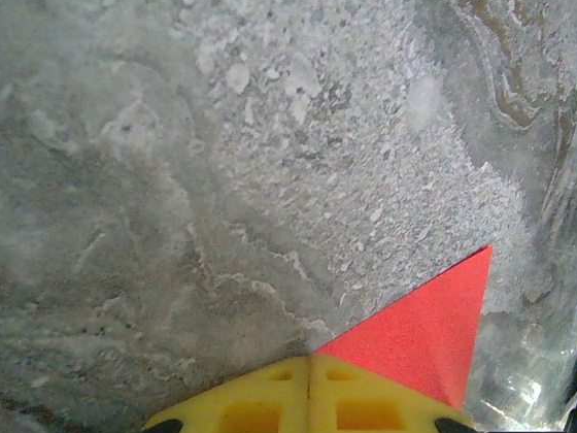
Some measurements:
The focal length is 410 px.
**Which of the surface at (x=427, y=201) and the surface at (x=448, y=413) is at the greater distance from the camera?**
The surface at (x=427, y=201)

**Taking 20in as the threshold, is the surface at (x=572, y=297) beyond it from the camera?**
No

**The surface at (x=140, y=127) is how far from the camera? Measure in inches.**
Approximately 2.1in

